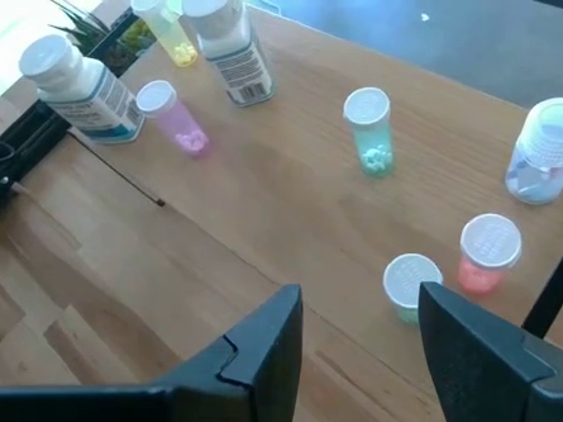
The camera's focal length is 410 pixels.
I'd like to know the width of the white-capped bottle seen at x=82, y=90.
About 0.051 m.

